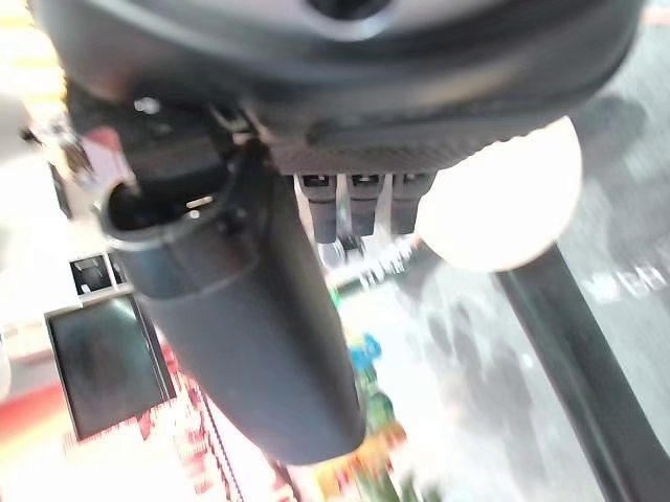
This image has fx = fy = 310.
Q: Could you figure out which of the surface at <224, 59> and the surface at <647, 101> is farther away? Reply in plain English.
A: The surface at <647, 101> sits farther back.
Q: Is it the surface at <184, 37> or the surface at <308, 157> that's closer to the camera? Reply in plain English.
A: The surface at <184, 37>.
Q: Let me check the distance from the surface at <342, 345> to the surface at <308, 157>. Reply in plain English.
A: The distance is about 5.1 cm.
Q: The surface at <626, 269> — depth? Reply in plain English.
A: Estimated at 25.8 cm.
Q: Looking at this photo, what's the depth of the surface at <342, 345>? Reply in plain English.
A: About 8.8 cm.
